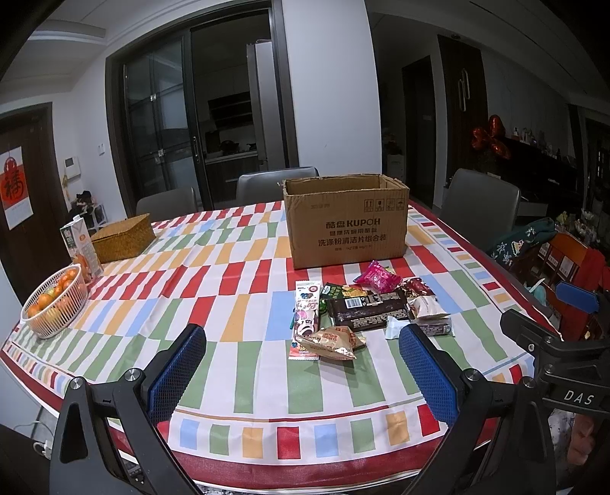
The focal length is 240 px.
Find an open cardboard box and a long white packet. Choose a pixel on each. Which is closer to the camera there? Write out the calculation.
Open cardboard box: at (346, 220), depth ≈ 41.4 cm
Long white packet: at (305, 318), depth ≈ 32.0 cm
Comparison: 32.0 < 41.4
Closer: long white packet
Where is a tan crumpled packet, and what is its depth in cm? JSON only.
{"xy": [331, 340], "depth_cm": 25.2}
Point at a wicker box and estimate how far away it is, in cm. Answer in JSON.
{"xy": [124, 236], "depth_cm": 57.3}
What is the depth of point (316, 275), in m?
0.44
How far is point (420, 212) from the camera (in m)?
0.69
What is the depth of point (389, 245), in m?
0.45
